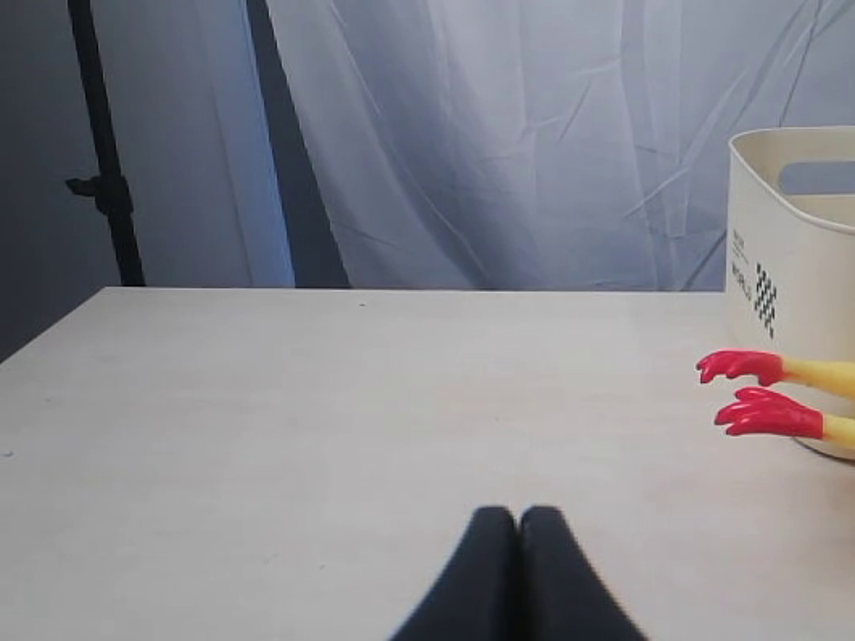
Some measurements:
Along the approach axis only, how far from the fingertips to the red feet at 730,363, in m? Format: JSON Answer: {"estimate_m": 0.264}
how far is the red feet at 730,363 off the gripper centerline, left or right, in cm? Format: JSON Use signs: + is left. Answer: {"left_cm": -10.6}
